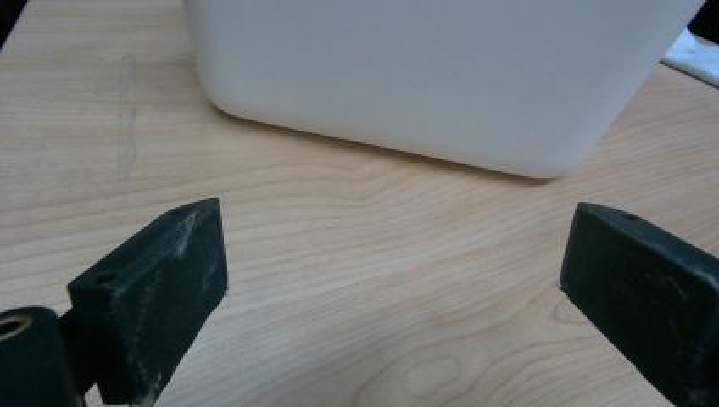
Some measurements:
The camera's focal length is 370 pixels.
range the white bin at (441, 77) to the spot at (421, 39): 2.2 cm.
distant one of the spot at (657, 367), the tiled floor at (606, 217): Tiled floor not found.
